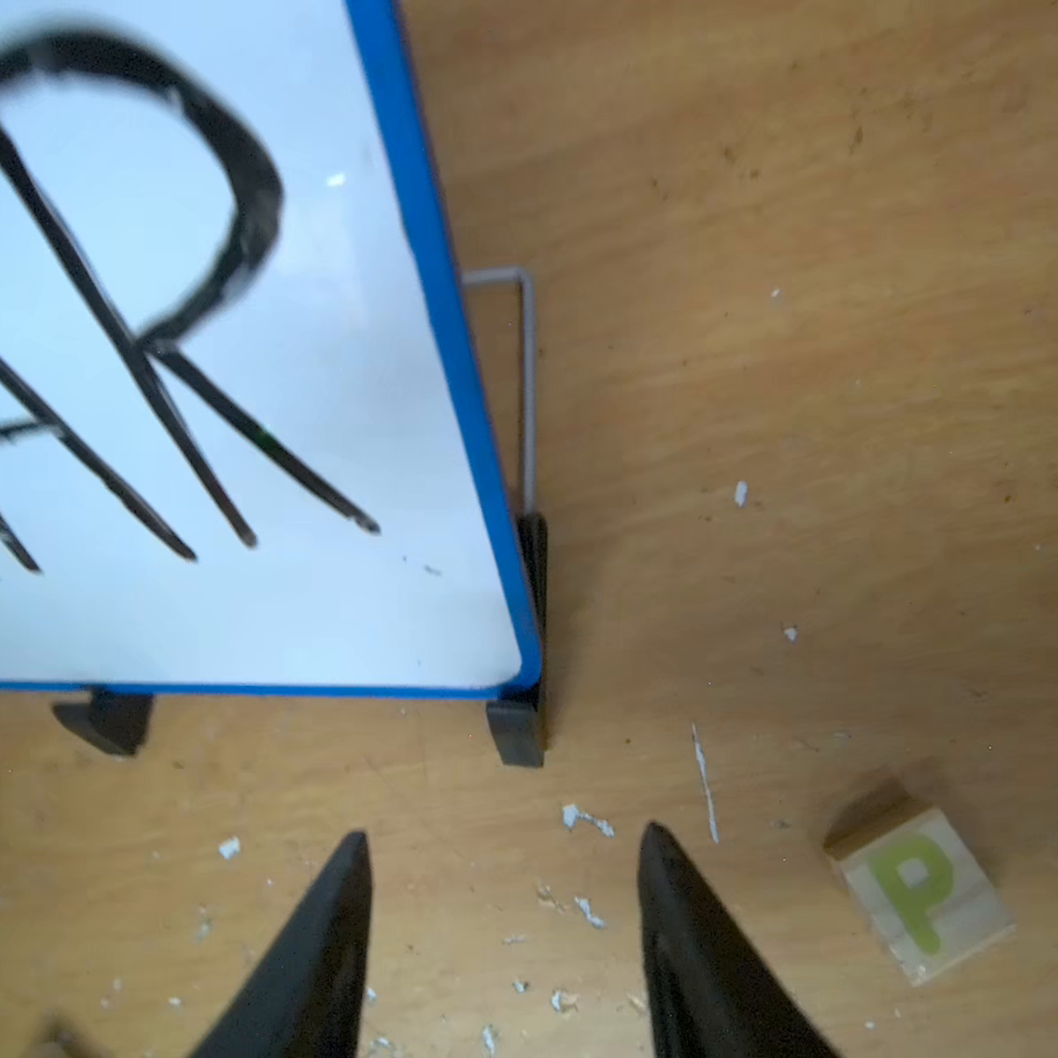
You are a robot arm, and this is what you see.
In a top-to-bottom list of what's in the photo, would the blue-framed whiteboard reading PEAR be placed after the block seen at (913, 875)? no
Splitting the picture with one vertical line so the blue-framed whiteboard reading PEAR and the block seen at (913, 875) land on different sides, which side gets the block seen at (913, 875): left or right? right
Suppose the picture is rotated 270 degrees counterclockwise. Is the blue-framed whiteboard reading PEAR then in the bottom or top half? top
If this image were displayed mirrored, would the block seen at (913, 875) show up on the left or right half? left
